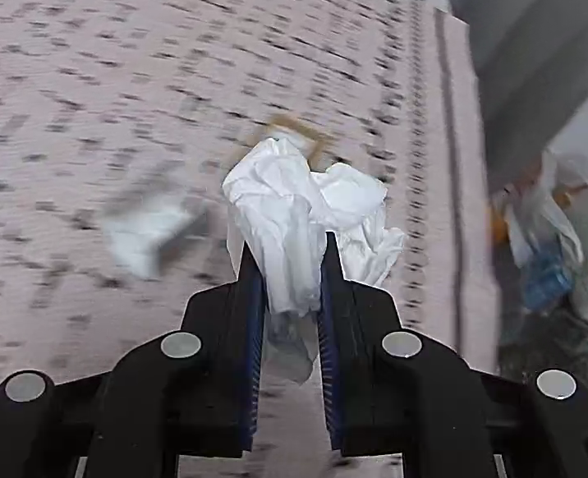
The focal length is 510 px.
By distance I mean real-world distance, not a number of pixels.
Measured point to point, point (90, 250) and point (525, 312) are 102.0 cm apart.
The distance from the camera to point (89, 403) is 7.6 cm.
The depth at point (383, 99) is 34.7 cm.
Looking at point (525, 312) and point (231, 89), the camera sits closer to point (231, 89).
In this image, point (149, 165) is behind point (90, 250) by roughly 3.7 cm.
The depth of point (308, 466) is 18.6 cm.
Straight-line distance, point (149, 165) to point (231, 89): 8.4 cm.
